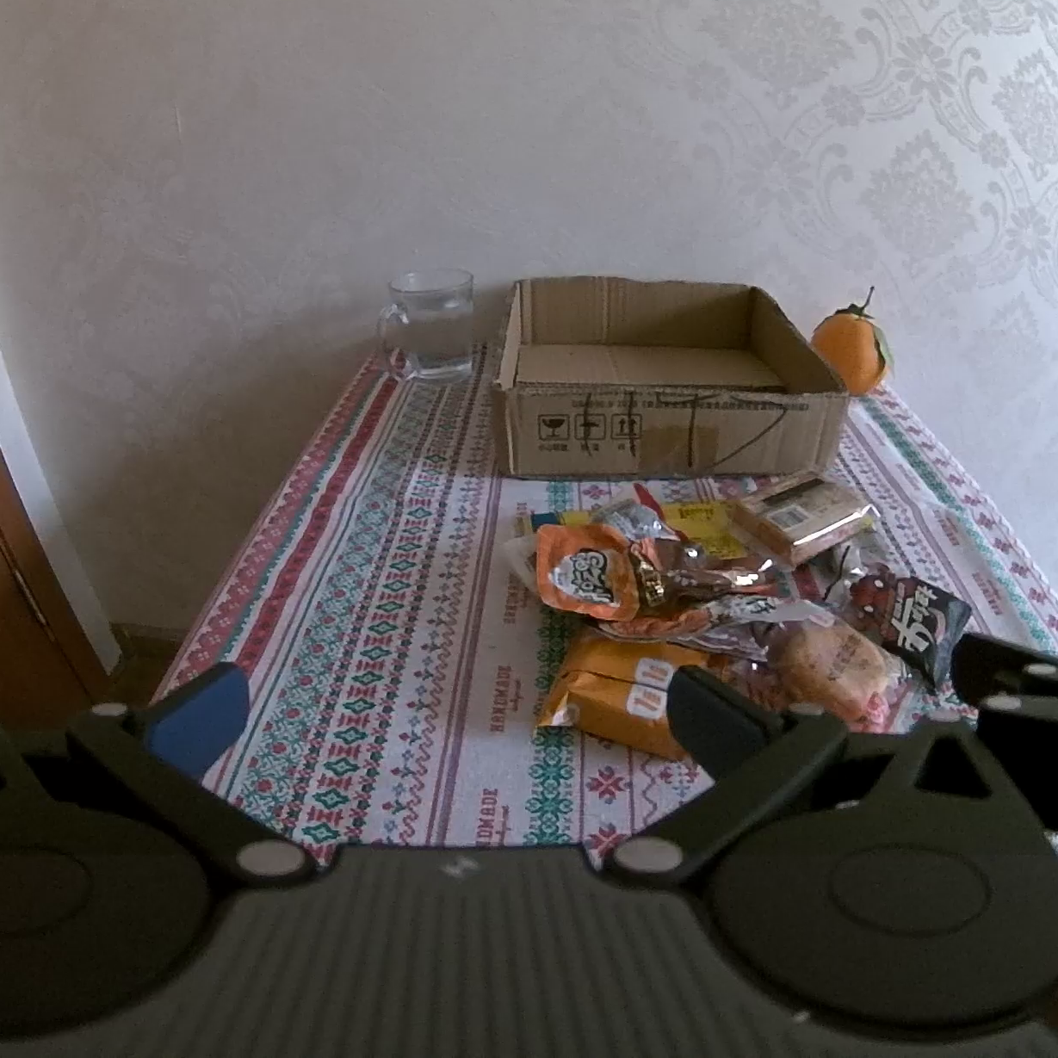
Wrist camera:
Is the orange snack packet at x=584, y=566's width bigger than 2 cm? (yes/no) yes
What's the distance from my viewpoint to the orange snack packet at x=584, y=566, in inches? approximately 13.0 in
